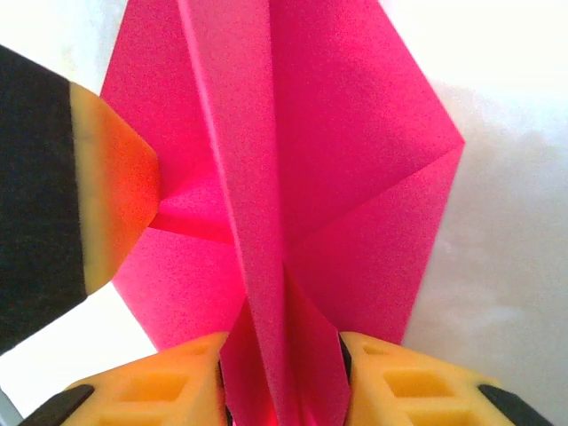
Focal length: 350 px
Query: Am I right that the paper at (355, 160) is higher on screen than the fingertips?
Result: yes
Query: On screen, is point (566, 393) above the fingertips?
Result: no
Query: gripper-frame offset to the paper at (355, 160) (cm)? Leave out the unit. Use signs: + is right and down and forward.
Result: (+1.7, -4.7, +1.5)
